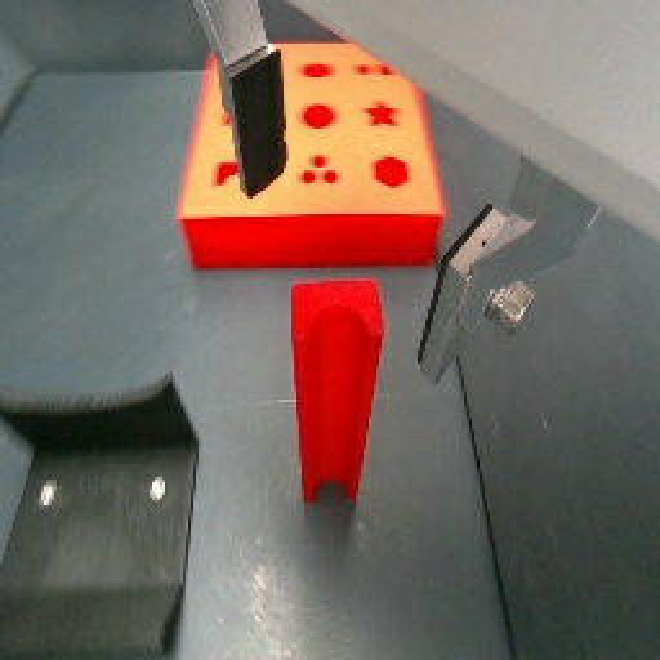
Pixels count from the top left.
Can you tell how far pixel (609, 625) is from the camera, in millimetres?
210 mm
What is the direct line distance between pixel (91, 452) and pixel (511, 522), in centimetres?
29.5 cm
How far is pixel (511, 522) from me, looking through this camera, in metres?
0.262 m
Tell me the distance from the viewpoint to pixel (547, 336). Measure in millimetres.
279 mm
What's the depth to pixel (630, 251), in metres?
0.254 m
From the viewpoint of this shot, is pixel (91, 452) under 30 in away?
Yes
